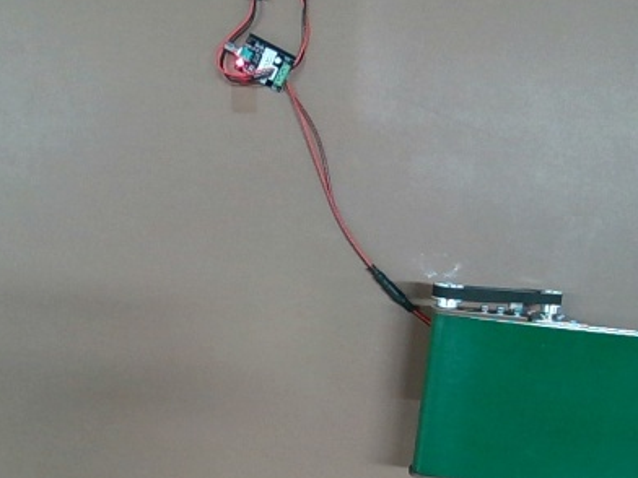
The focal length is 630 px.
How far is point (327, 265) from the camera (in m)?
0.615
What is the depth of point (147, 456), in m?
0.655
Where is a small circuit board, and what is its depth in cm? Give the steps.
Location: (266, 62)
Edge pixels: (236, 48), (288, 75)
Size in pixels = √((288 - 236)² + (75 - 48)²) = 59 px
Physical size ≈ 5.4 cm
Depth = focal length × physical size / size in pixels = 630 × 5.4 / 59 = 57.7 cm
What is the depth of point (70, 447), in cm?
65.8
